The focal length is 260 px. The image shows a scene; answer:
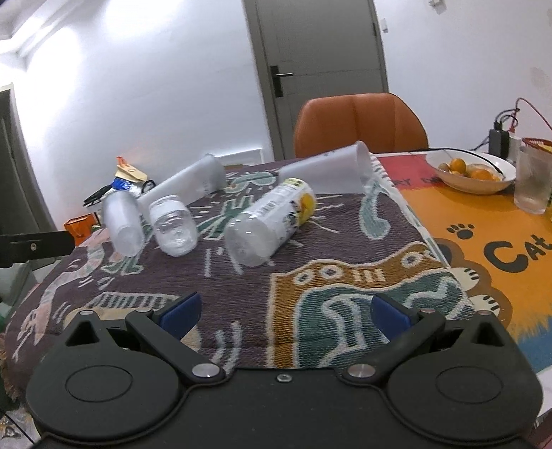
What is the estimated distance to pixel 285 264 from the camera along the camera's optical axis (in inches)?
11.73

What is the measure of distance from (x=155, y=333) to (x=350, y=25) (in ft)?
6.493

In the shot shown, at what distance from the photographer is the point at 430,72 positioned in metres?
0.958

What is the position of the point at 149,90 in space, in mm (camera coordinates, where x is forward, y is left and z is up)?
(1653, 957, 1008)

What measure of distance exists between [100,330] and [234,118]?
187.1 cm

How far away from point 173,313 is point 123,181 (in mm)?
2101

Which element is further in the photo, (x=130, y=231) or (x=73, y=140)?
(x=73, y=140)

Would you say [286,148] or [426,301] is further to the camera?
[286,148]

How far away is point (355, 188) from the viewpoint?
39.3 cm

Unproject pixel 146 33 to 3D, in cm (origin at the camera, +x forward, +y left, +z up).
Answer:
(142.7, 98.3, 143.6)

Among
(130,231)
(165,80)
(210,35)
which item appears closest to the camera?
(130,231)

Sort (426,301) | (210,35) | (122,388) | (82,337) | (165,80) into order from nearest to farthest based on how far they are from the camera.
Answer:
(122,388) → (82,337) → (426,301) → (210,35) → (165,80)

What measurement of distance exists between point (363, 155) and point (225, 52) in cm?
164.1

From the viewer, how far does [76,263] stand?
0.404 metres

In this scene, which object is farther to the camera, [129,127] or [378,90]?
[129,127]

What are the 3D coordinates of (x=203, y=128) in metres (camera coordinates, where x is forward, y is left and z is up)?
(1.797, 0.527, 0.695)

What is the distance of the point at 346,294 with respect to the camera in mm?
227

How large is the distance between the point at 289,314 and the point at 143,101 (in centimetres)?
205.8

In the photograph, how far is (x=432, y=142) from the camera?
3.769 ft

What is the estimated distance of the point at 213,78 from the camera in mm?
1619

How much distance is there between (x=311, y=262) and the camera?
0.279 metres

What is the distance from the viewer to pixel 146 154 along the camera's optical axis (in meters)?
1.895

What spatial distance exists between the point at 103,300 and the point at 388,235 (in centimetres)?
37.6
